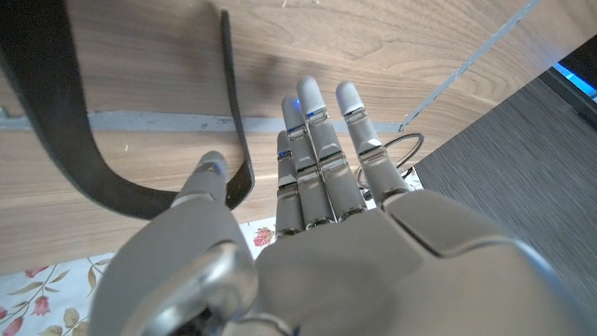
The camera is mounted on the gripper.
Q: How far does the surface at (195, 16) sit from the belt near (85, 159) in mm?
A: 116 mm
Q: Work out how far the belt near (85, 159) is from the camera's viewpoint. Give it in mm.
A: 142 mm
Q: How big is the depth gap between the surface at (175, 58) and the surface at (60, 33) in mm?
A: 34 mm
Q: Which is farther away in this picture, the surface at (239, 210) or the surface at (247, 222)?
A: the surface at (247, 222)
Q: The surface at (496, 181) is further than the surface at (195, 16) by how much in mm?
A: 1158 mm
Q: Find the real distance, not the image one, between the surface at (60, 33) and the surface at (247, 222). Give it in mm.
A: 364 mm
Q: Say the depth of the surface at (429, 48). Give it in mm.
A: 200 mm
Q: What's the as-the-crow-flies distance from the surface at (496, 181) to the surface at (175, 58) in mm?
A: 1745 mm
